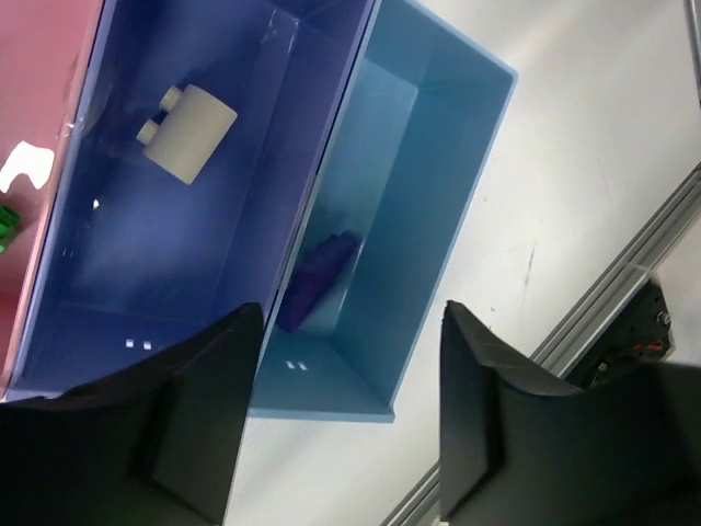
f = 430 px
Operator: What distance separates pixel <41, 273> from the camera?
Robot: 0.125 m
Operator: How far does pixel <427, 193> lie from the point of view of this shot?
Robot: 0.215 m
Operator: Distance of pixel <7, 255> relative to pixel <506, 191>?
Robot: 0.282 m
Operator: Out of pixel <196, 320> and pixel <7, 255>, which one is the farther away?
Robot: pixel <196, 320>
Operator: Please tell me the depth of pixel <196, 226> as seen from the camera.
Robot: 0.208 m
